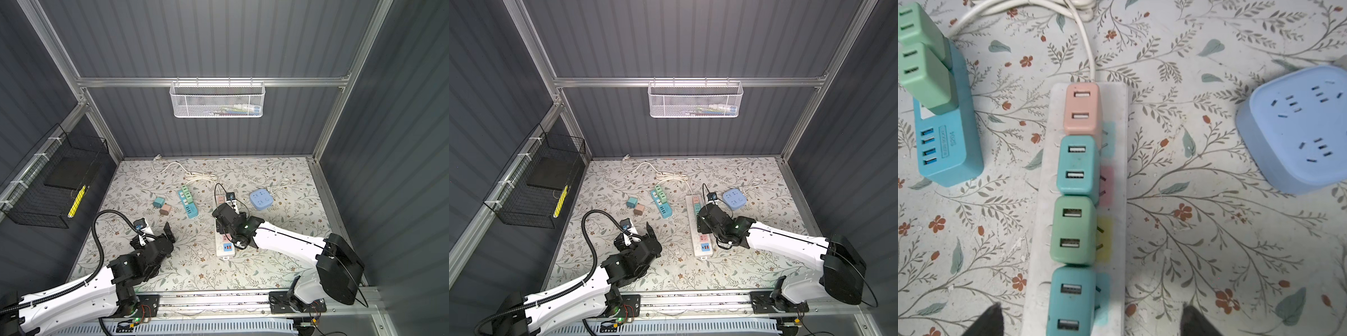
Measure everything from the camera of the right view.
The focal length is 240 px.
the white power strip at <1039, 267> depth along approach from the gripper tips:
8.1 cm
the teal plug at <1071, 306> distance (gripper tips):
5.0 cm
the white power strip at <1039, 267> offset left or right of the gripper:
4.1 cm left
